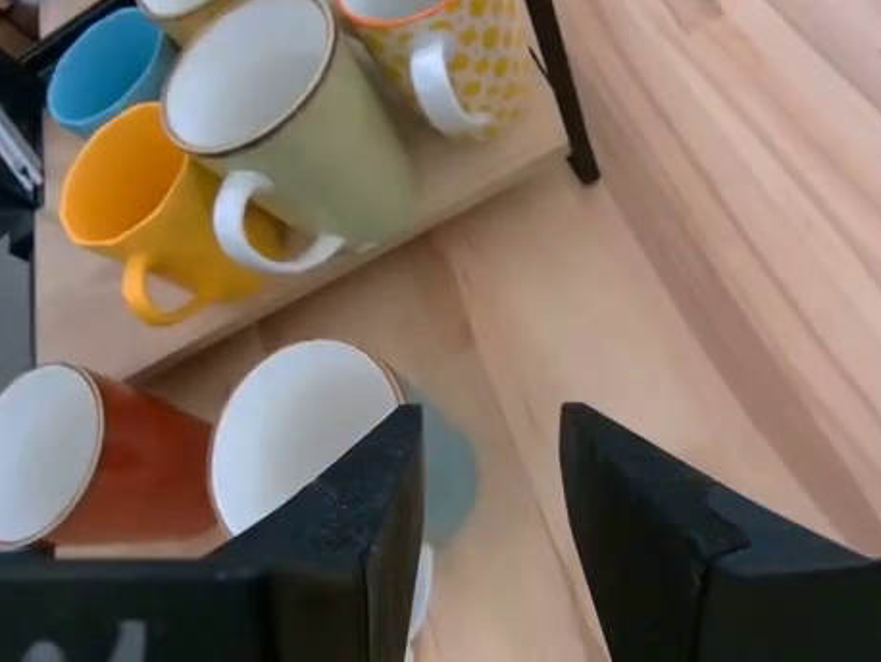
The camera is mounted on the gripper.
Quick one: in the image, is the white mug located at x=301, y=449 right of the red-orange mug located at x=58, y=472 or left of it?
Right.
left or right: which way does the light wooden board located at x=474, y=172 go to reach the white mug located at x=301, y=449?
Left.
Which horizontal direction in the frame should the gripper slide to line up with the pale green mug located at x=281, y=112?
Left.
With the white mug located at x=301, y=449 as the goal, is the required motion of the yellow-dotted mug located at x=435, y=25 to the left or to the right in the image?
Left.
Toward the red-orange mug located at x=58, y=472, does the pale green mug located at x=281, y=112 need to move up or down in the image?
Down.
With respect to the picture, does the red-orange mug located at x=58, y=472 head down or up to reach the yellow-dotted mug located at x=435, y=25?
Up.
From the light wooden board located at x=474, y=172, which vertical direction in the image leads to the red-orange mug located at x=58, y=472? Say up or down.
Down.
